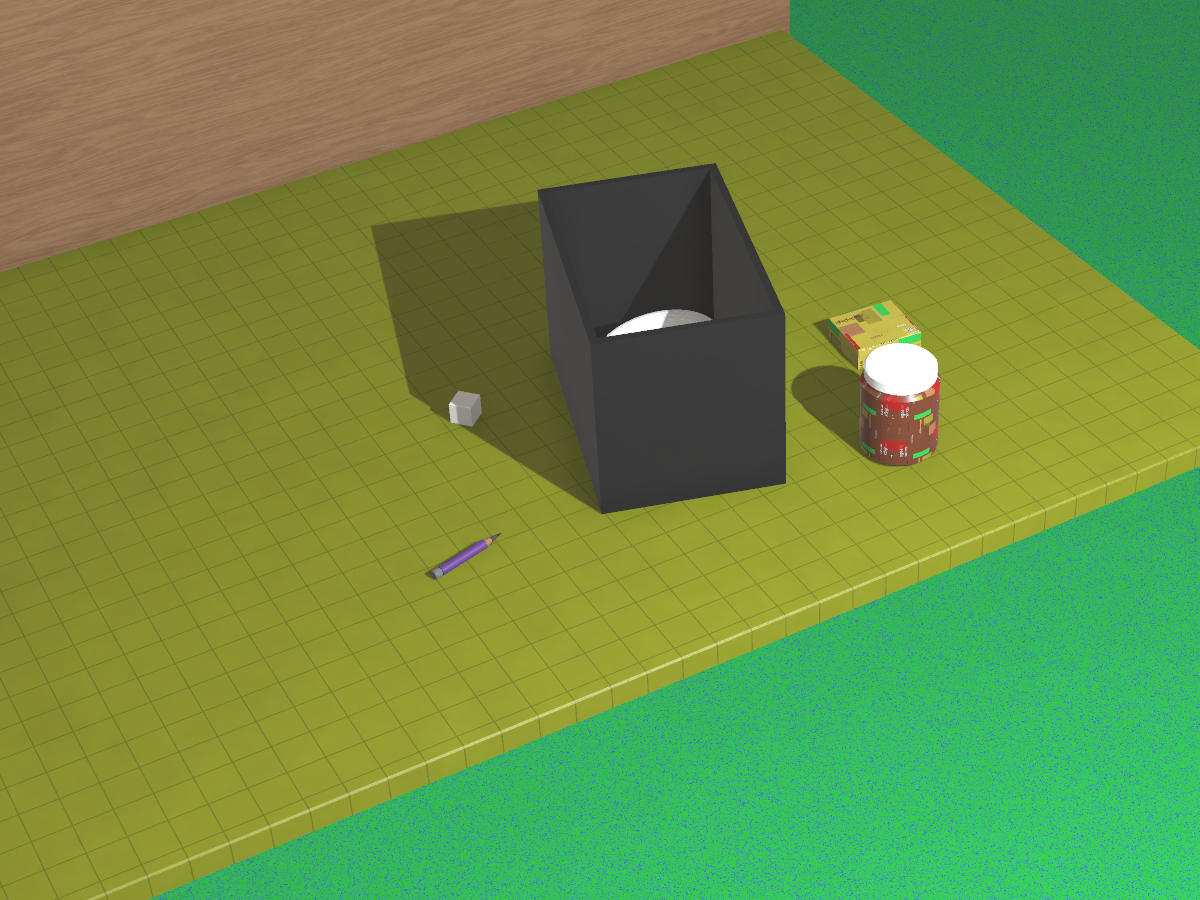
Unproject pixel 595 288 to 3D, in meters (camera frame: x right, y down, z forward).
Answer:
(-0.005, -0.182, 2.704)

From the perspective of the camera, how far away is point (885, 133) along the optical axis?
10.169 ft

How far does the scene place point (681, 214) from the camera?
2.667 meters

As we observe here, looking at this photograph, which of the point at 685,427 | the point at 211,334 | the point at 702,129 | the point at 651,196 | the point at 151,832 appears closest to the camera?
the point at 151,832

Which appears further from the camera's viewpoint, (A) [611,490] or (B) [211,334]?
(B) [211,334]

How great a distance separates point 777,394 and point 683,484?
0.142 metres

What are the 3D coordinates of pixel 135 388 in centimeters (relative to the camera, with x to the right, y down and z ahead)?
(-53.1, -7.0, 274.3)

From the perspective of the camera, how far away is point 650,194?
104.05 inches

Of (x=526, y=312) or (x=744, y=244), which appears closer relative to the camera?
(x=744, y=244)

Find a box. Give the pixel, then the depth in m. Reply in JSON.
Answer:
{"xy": [871, 331], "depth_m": 2.710}

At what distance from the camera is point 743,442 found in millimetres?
2502

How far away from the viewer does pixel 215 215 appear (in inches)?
119.17

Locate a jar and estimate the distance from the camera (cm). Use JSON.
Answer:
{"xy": [899, 404], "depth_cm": 250.2}

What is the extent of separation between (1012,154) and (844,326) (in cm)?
190.7

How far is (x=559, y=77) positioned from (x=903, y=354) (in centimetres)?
85.7

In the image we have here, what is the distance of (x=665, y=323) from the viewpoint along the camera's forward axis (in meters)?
2.638

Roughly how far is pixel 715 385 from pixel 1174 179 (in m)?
2.222

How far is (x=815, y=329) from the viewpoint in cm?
276.6

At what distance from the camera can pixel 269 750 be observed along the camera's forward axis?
7.456ft
